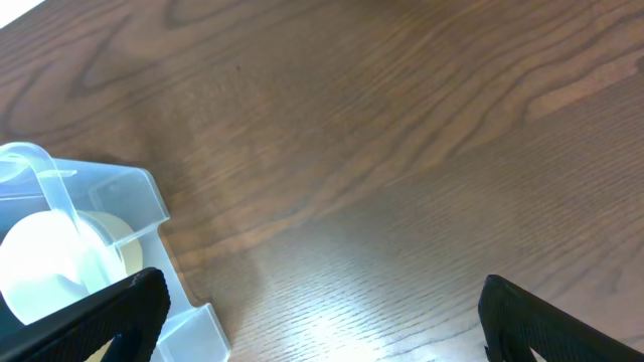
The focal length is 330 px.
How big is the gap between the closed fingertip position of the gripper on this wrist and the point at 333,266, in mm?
249

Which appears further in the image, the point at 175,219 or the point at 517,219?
the point at 175,219

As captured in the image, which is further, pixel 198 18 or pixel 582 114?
pixel 198 18

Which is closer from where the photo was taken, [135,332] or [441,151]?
[135,332]

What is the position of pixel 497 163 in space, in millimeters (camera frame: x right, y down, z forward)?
(170, -15, 309)

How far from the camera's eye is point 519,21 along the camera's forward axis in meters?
0.299

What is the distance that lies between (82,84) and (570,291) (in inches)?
21.67

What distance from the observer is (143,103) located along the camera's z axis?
0.354 m

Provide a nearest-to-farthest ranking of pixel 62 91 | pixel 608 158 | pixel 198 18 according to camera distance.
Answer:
1. pixel 608 158
2. pixel 198 18
3. pixel 62 91

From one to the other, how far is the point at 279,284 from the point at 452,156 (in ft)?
0.719

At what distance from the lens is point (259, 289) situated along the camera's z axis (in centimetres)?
35.0

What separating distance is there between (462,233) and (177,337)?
0.328 metres

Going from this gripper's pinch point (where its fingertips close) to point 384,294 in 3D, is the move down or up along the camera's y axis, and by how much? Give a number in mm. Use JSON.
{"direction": "down", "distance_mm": 82}

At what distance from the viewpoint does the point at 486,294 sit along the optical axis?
0.296 feet

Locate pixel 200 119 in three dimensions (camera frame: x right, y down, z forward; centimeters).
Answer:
(-12.6, -6.4, 34.6)

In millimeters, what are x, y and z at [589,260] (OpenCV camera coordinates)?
(254, 76, 304)

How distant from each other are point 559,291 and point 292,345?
0.891 ft

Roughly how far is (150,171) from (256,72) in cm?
15.9

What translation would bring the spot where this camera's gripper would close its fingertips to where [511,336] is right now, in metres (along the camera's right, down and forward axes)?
(0.047, 0.003, -0.016)

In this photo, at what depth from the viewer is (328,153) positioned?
1.084 ft

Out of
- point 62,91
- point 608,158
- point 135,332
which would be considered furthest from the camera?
point 62,91

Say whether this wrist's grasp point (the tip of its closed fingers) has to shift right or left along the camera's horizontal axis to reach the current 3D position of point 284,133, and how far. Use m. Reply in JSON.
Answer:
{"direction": "left", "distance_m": 0.035}

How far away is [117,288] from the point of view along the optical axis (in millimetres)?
83

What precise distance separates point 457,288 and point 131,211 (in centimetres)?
35.4

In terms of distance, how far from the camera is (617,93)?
29.2 cm

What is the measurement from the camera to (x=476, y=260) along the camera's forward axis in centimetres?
31.8

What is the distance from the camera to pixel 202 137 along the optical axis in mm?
347
